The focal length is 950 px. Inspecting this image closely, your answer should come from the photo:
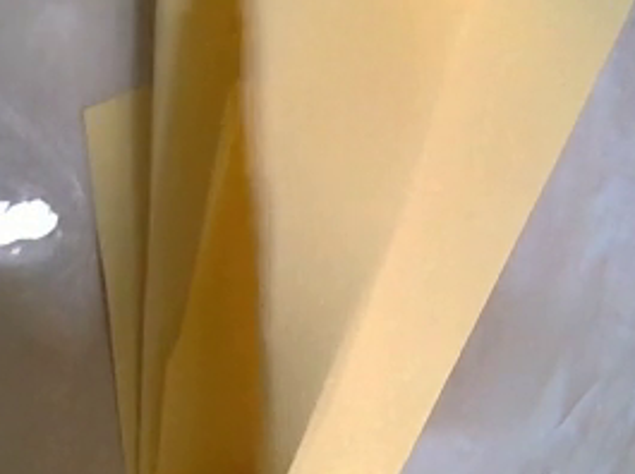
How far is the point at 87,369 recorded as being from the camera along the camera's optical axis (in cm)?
7.0

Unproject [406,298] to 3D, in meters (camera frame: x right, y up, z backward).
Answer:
(0.010, -0.007, -0.105)

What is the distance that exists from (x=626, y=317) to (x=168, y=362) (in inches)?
4.55

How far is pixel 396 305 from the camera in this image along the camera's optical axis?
103 mm

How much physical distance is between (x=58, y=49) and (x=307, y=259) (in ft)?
0.11

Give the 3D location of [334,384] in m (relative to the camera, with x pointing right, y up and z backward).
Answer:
(0.002, -0.015, -0.099)

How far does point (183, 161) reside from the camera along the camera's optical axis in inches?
2.72

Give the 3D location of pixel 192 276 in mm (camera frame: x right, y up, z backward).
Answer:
(-10, -3, -74)

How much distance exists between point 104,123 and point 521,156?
65mm

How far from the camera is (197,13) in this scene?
0.07m

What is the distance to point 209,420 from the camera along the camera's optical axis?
0.08 meters

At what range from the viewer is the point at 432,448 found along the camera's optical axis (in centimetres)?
12.5

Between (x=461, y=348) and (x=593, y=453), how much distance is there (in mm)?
76

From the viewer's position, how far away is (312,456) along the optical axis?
0.10 m

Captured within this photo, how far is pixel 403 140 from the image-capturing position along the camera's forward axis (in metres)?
0.09

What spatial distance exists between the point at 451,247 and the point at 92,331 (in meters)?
0.05

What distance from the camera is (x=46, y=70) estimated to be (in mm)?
58
